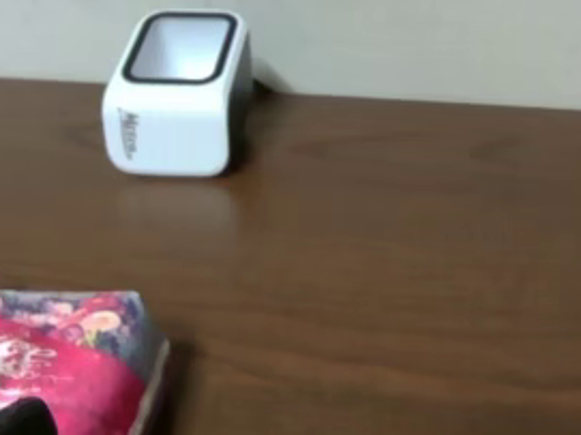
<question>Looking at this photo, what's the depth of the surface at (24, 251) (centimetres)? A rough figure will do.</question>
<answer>Around 45 cm</answer>
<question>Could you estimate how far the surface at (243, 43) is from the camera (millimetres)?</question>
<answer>Around 520 mm</answer>
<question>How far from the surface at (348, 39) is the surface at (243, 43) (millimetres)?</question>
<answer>Around 118 mm</answer>
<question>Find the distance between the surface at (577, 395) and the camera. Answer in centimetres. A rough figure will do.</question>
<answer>Around 31 cm</answer>
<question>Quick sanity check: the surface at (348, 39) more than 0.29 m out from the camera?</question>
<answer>Yes</answer>
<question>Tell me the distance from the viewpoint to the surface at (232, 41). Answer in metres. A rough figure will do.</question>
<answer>Around 0.51 m</answer>
